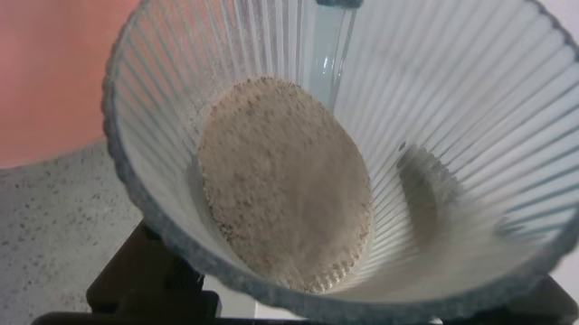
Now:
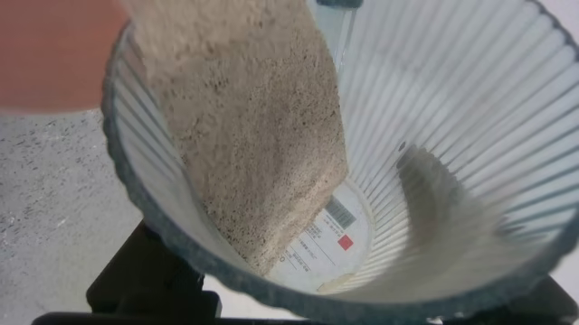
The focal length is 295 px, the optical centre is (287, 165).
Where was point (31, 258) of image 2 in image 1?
out of view
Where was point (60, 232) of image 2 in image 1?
hidden
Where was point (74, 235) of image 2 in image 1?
hidden
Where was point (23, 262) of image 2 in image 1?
out of view
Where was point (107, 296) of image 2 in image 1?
on the gripper
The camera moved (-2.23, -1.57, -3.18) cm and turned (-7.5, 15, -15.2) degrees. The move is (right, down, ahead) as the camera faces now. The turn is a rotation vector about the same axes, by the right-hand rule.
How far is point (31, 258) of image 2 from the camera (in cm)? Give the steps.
Match in image 1: out of view, so can't triangulate
Depth ≈ 28.7 cm
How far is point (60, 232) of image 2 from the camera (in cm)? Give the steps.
Match in image 1: hidden, so can't triangulate
Depth ≈ 29.6 cm
